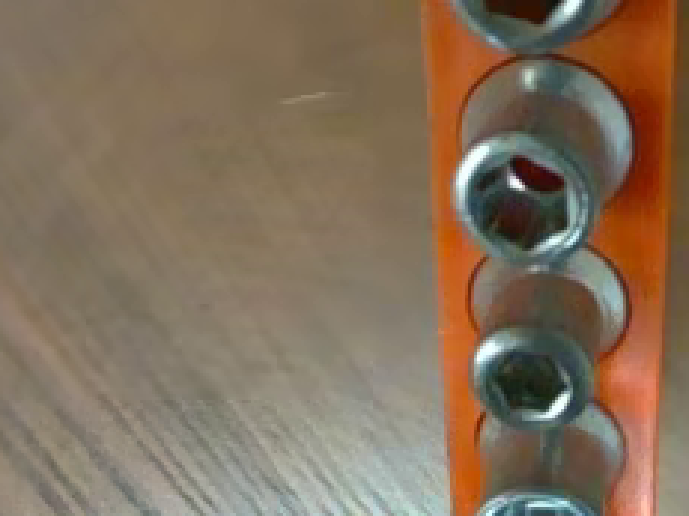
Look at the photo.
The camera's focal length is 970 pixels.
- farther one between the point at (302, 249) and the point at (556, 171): The point at (302, 249)
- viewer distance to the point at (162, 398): 0.15 m
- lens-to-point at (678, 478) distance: 0.14 m
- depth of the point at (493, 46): 0.07 m
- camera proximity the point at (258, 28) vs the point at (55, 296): The point at (258, 28)
